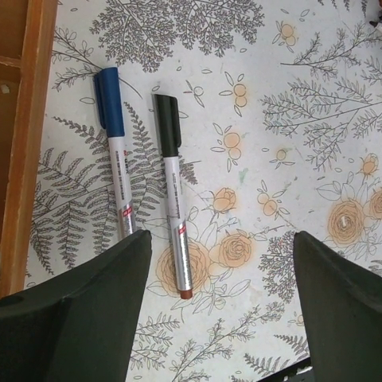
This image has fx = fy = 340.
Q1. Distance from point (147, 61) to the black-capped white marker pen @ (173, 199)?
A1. 9.1 centimetres

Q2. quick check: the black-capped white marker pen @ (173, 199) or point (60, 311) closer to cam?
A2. Point (60, 311)

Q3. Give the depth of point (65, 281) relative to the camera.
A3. 9.3 centimetres

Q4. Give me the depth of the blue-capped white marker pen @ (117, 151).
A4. 21.7 centimetres

